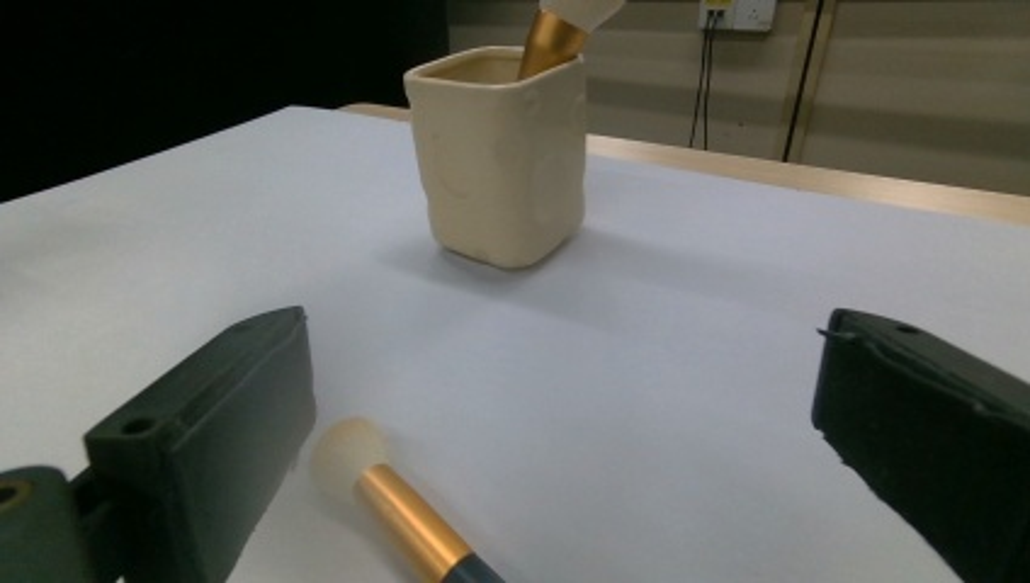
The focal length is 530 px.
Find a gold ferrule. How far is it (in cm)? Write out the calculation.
Position in the image: (555, 42)
Opposite edges: (526, 41), (571, 59)
Size in the image = √((571 − 526)² + (59 − 41)²) = 48 px
True size ≈ 2.6 cm
Depth = focal length × true size / size in the image = 530 × 2.6 / 48 = 28.7 cm
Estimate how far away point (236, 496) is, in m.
0.07
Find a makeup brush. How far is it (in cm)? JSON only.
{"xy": [353, 470], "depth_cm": 18.1}
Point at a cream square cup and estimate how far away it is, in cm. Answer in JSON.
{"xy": [499, 127], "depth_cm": 25.7}
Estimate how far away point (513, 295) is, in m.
0.29
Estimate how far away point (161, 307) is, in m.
0.31
